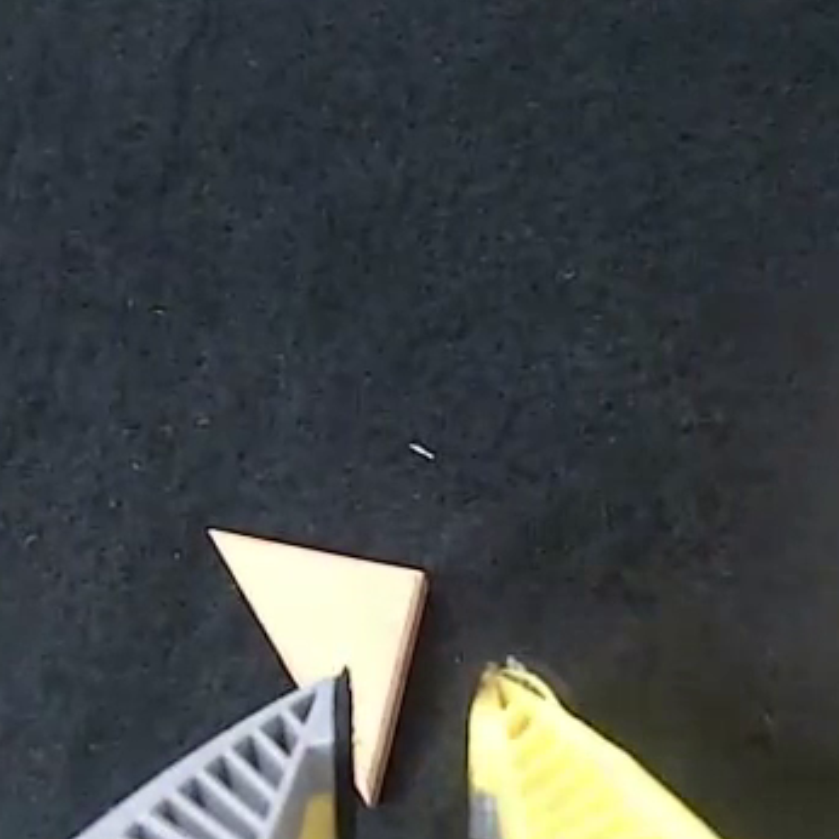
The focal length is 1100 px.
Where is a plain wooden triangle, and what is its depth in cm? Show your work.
Position in the image: (328, 612)
Edges: (287, 669), (428, 587)
Apparent size = sqrt((428 - 287)^2 + (669 - 587)^2) = 163 px
Physical size ≈ 2.4 cm
Distance from the camera = focal length * physical size / apparent size = 1100 * 2.4 / 163 = 16.2 cm
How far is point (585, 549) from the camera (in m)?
0.168
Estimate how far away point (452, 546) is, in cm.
17.1
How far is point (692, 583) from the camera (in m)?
0.164
